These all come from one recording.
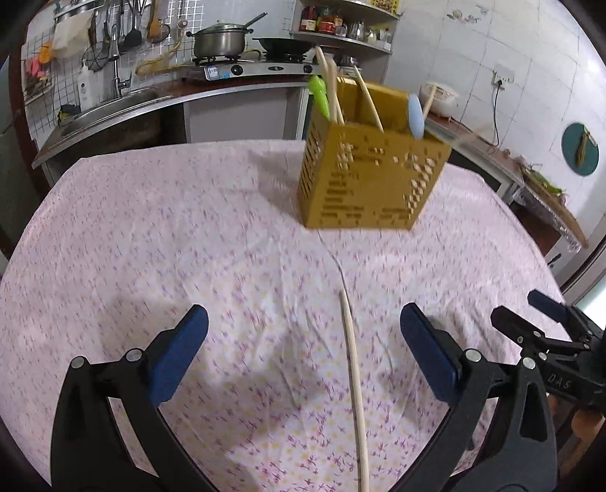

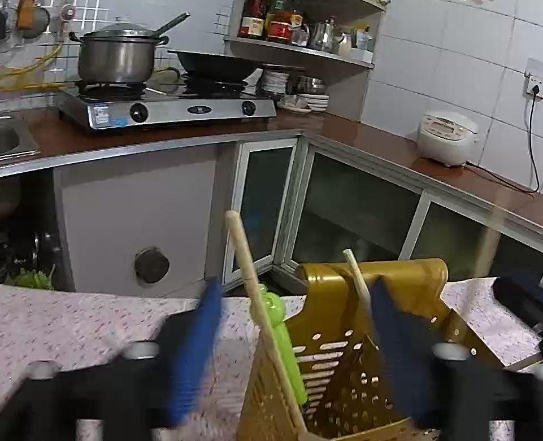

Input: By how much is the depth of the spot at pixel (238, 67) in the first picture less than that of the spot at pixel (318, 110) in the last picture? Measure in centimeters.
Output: 100.3 cm.
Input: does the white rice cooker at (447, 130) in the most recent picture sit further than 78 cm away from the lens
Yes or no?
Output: Yes.
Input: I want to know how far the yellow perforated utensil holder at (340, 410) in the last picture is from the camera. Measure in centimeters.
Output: 24.3 cm.
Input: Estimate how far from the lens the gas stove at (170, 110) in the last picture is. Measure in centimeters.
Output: 92.0 cm.
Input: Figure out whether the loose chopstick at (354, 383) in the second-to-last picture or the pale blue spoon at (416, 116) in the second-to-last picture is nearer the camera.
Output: The loose chopstick.
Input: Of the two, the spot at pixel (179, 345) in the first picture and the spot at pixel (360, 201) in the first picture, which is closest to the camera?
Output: The spot at pixel (179, 345) in the first picture.
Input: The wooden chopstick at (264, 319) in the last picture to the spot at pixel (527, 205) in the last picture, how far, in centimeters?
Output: 118.5 cm.
